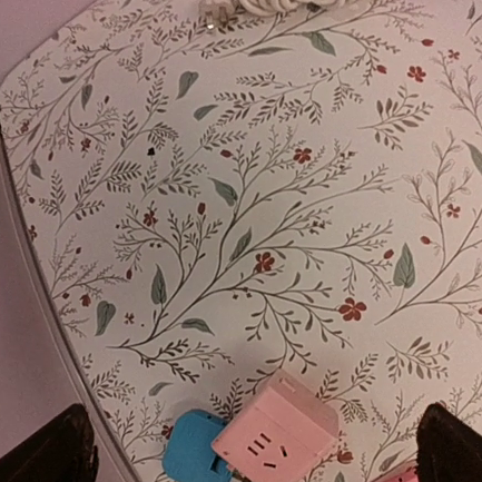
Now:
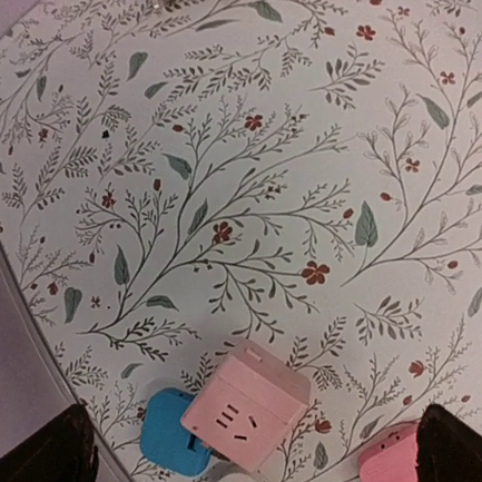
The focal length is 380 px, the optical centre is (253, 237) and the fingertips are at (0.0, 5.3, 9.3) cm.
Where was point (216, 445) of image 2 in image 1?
[244, 471]
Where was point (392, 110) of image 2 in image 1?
[437, 155]
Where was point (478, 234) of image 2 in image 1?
out of view
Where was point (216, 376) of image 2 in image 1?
[252, 406]
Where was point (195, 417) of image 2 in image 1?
[227, 443]
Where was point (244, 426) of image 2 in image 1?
[274, 455]
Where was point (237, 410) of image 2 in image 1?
[270, 439]
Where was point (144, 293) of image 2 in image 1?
[180, 314]
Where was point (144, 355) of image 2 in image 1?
[174, 375]
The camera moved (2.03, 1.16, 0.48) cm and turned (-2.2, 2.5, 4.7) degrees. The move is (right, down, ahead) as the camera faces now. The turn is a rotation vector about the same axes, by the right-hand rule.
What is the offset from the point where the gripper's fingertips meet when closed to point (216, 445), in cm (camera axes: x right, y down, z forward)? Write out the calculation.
In image 1: (244, 471)
Lens distortion: too large to triangulate
Estimated depth ≈ 21.0 cm
Right of the camera ≈ -2.3 cm
Down from the camera ≈ 12.9 cm
From the fingertips = (right, down, depth) - fingertips = (-2.3, 12.9, 21.0) - (0.0, 5.3, 9.3) = (-2.3, 7.6, 11.7) cm
Would closing now pinch that exact spot? no
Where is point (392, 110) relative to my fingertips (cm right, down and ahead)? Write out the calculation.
In image 1: (437, 155)
Lens distortion: too large to triangulate
Estimated depth ≈ 27.3 cm
Right of the camera ≈ 10.9 cm
Down from the camera ≈ -9.9 cm
From the fingertips = (right, down, depth) - fingertips = (10.9, -9.9, 27.3) - (0.0, 5.3, 9.3) = (10.9, -15.2, 18.0) cm
Would closing now pinch that exact spot? no
